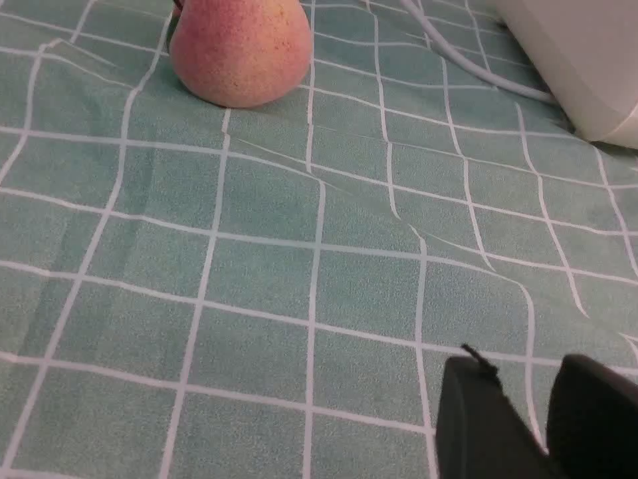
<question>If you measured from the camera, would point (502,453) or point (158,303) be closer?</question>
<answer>point (502,453)</answer>
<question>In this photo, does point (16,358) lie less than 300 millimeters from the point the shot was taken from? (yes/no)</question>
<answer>yes</answer>
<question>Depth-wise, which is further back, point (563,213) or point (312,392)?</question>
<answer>point (563,213)</answer>
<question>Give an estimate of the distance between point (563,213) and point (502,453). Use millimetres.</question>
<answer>284</answer>
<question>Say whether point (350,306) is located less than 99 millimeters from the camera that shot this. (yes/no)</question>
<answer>no</answer>
